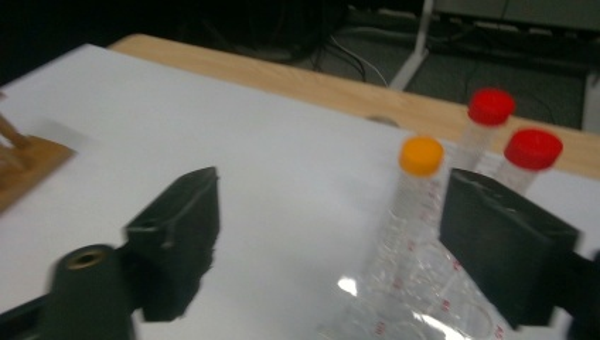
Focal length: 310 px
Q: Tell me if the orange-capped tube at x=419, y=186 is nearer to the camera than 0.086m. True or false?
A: false
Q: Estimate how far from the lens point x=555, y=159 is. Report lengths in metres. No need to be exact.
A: 0.14m
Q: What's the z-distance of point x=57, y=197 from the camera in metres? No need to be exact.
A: 0.31m
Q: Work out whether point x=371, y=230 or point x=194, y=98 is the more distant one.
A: point x=194, y=98
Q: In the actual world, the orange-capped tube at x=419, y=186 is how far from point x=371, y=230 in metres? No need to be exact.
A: 0.11m
